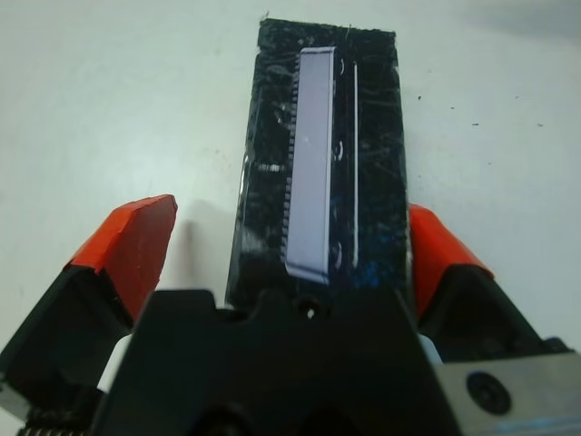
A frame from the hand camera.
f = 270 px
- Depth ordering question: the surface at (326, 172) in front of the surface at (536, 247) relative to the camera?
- Yes.
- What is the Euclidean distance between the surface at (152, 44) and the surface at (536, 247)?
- 231 millimetres.
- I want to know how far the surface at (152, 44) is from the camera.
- 160 millimetres.
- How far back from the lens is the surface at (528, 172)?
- 140 millimetres.
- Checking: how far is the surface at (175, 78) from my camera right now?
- 152 millimetres.
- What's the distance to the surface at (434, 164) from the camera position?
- 140 millimetres.
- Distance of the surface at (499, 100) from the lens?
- 155 millimetres.
